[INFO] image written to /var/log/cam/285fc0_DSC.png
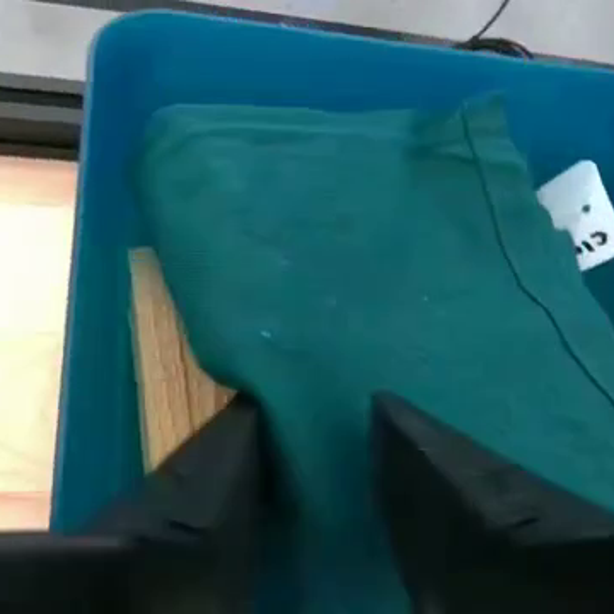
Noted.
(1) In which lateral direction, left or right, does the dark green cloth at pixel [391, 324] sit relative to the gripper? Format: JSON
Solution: {"answer": "right"}
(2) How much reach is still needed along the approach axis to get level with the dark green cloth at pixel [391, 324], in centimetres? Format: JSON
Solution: {"answer_cm": 2.4}
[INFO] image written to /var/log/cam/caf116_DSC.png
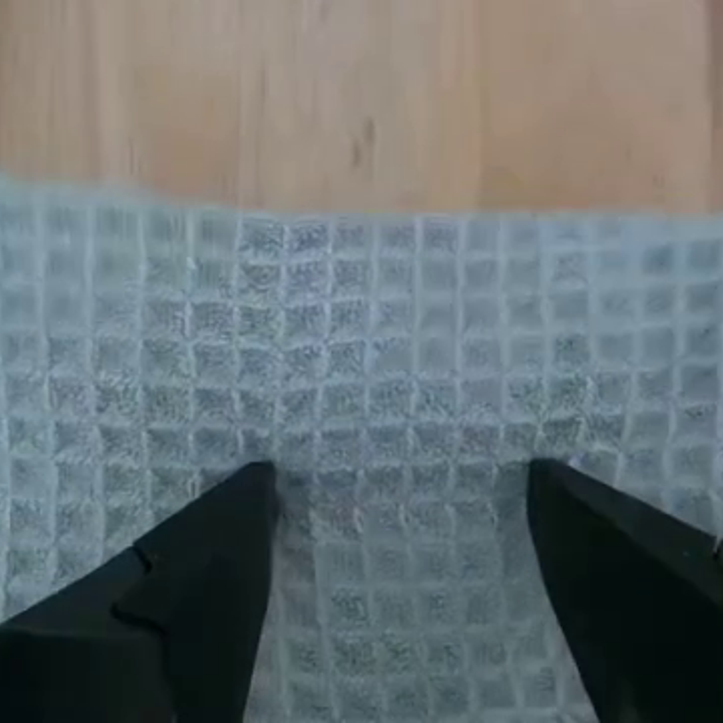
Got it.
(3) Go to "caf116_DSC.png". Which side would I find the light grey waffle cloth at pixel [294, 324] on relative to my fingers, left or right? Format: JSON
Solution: {"answer": "left"}
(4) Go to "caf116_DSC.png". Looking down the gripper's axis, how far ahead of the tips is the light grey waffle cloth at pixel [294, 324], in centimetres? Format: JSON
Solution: {"answer_cm": 0.7}
